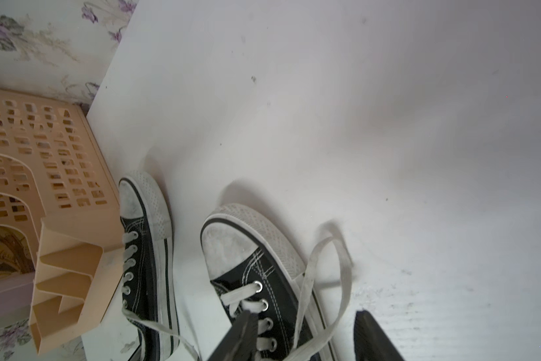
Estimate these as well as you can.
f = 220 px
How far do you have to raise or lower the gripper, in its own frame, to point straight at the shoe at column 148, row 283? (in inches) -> down 5.3 inches
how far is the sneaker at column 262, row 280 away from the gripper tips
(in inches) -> 3.7 inches
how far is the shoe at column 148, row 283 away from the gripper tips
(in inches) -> 11.1 inches
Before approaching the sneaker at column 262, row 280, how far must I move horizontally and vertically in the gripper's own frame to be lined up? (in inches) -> left 1.2 inches, down 2.0 inches
